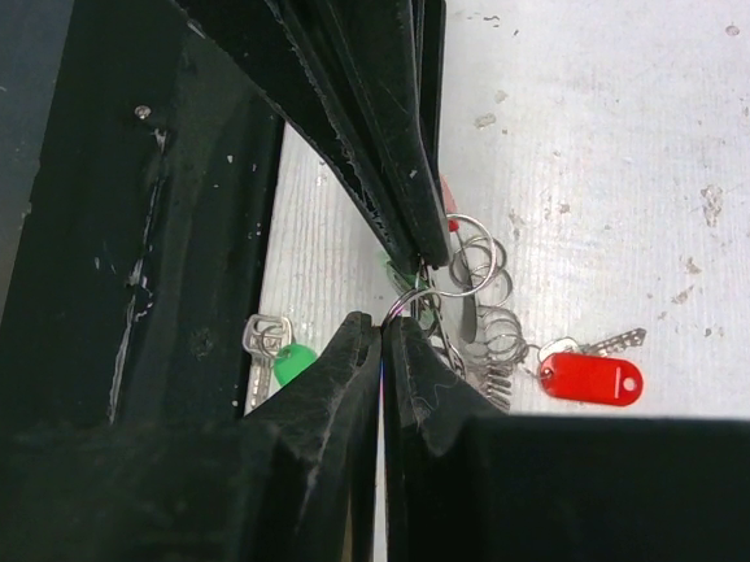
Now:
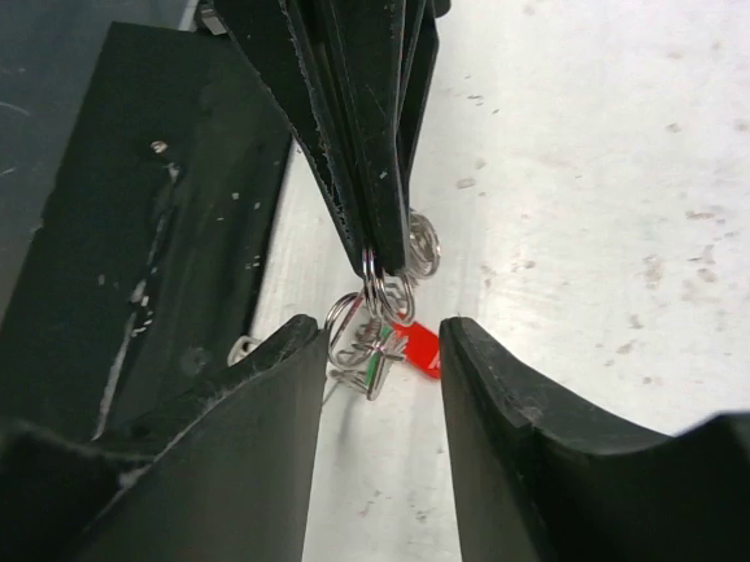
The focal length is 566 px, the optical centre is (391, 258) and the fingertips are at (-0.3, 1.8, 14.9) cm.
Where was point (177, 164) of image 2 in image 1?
[163, 129]
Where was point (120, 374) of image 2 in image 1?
[125, 362]
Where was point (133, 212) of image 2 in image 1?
[122, 187]
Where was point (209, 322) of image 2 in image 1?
[213, 300]
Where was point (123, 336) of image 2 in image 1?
[126, 322]
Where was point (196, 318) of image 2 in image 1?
[199, 297]
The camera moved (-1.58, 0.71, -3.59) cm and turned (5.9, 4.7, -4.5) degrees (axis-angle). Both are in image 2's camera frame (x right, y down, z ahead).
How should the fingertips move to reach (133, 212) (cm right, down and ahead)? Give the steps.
In image 1: (122, 187)
Lens distortion: small
With the camera's turn undone = (122, 187) rotated by (-5.9, -4.7, 4.5) degrees = (70, 220)
Parallax in x = 70 − 133 = -63 px
Pixels from centre = 70 − 391 = -321 px
Depth = (focal length × move right − pixels from centre × move ahead) ÷ parallax = (566 × (-1.58) − (-321) × (-3.59)) ÷ (-63) = (-894.28 − 1152.39) ÷ (-63) = -2046.67 ÷ (-63) = 32.5 cm
Right of the camera = (x − centre x) × depth ÷ focal length = (133 − 391) × 32.5 ÷ 566 = -14.8 cm
Down from the camera = (y − centre y) × depth ÷ focal length = (212 − 258) × 32.5 ÷ 566 = -2.6 cm
From the fingertips = (right, down, depth) − fingertips = (-14.8, -2.6, 32.5) − (-0.3, 1.8, 14.9) = (-14.5, -4.4, 17.6) cm
Between the fingers? no
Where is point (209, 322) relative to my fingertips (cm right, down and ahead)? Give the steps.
In image 1: (213, 300)
Lens distortion: small
With the camera's turn undone = (213, 300) rotated by (-5.9, -4.7, 4.5) degrees = (153, 345)
Parallax in x = 153 − 209 = -56 px
Pixels from centre = 153 − 391 = -238 px
Depth = (focal length × move right − pixels from centre × move ahead) ÷ parallax = (566 × (-1.58) − (-238) × (-3.59)) ÷ (-56) = (-894.28 − 854.42) ÷ (-56) = -1748.7 ÷ (-56) = 31.2 cm
Right of the camera = (x − centre x) × depth ÷ focal length = (209 − 391) × 31.2 ÷ 566 = -10.0 cm
Down from the camera = (y − centre y) × depth ÷ focal length = (322 − 258) × 31.2 ÷ 566 = 3.5 cm
From the fingertips = (right, down, depth) − fingertips = (-10.0, 3.5, 31.2) − (-0.3, 1.8, 14.9) = (-9.7, 1.7, 16.3) cm
Between the fingers? no
